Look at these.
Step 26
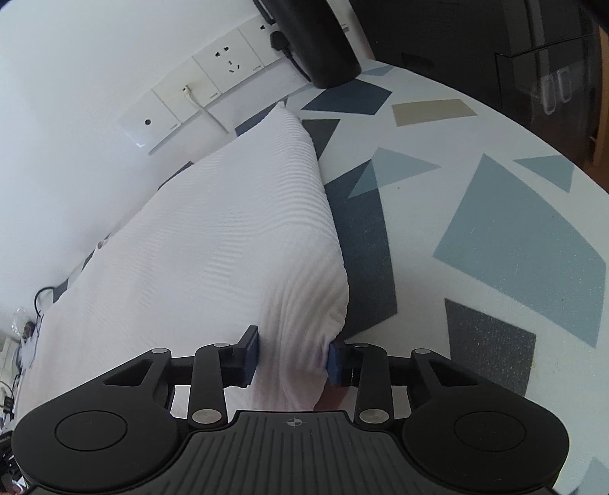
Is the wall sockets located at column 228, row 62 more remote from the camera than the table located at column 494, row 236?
Yes.
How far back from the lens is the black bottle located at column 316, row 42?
~0.309 m.
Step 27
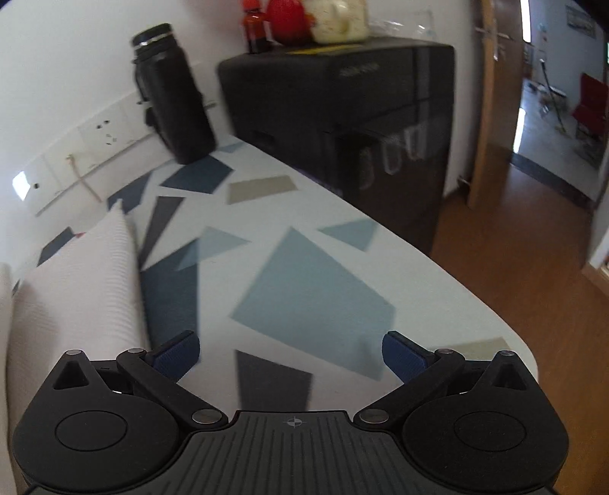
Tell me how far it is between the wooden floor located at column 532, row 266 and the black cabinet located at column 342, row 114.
~1.284 m.
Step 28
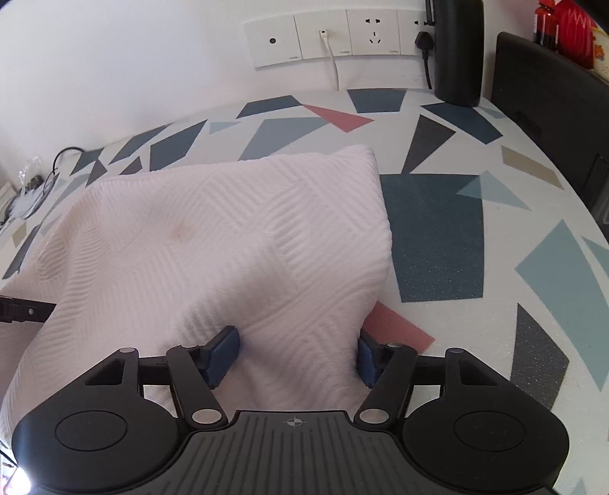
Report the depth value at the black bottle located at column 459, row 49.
~0.274 m.
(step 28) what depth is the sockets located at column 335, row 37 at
~0.358 m.
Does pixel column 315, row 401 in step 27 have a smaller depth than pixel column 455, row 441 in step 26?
No.
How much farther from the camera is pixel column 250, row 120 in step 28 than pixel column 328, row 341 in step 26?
0.277 m.
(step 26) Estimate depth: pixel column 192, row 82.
~0.382 m.
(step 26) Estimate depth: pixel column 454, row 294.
~0.149 m.
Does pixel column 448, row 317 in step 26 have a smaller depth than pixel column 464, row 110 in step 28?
Yes.
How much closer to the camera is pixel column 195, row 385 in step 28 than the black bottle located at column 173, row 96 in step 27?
0.290 m.
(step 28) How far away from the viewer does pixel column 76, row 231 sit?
~0.214 m.
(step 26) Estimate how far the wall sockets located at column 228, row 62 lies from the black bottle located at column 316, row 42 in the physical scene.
~0.152 m.
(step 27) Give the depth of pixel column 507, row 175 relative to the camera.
~1.401 m.
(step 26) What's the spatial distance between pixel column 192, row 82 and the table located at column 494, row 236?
~0.471 m.
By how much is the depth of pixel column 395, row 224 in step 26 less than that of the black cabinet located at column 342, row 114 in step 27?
0.084 m.
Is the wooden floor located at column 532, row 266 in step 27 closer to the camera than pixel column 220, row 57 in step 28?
No.
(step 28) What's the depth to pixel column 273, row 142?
~0.338 m.
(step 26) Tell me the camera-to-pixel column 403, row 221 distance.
~0.193 m.
